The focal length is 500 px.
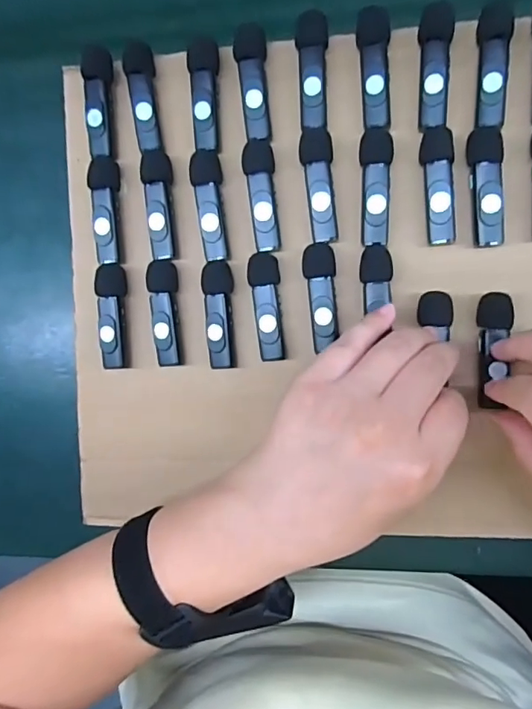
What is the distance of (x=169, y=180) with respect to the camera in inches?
12.26

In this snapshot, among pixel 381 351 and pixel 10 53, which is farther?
pixel 10 53

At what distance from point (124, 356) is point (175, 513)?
108 millimetres

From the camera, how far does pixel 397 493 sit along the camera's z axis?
0.217 m

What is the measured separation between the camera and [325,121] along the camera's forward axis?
0.295m

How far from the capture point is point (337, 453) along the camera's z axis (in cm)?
22.5

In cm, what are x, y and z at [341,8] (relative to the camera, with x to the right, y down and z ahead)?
(4.7, -21.4, 31.2)

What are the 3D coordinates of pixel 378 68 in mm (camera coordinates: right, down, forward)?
(63, -161, 284)

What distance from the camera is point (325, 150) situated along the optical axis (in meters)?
0.295

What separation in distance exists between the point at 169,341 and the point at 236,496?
4.26 inches

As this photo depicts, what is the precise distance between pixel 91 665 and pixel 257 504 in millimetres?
115

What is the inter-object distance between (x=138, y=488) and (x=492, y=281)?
0.818ft

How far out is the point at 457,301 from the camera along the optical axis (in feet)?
0.947

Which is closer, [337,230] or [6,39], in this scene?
[337,230]

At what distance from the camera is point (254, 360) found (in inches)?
12.47

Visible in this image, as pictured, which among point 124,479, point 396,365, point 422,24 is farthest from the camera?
point 124,479

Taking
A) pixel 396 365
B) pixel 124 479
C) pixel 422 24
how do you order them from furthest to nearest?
pixel 124 479 > pixel 422 24 > pixel 396 365

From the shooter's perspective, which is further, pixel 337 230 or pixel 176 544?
pixel 337 230

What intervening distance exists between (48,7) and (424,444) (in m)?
0.394

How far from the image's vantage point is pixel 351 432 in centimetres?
22.4

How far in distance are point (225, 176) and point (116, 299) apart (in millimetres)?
102

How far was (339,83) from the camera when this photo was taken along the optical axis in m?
0.294

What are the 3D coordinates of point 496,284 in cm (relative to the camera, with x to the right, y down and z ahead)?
(13.1, -4.0, 28.6)
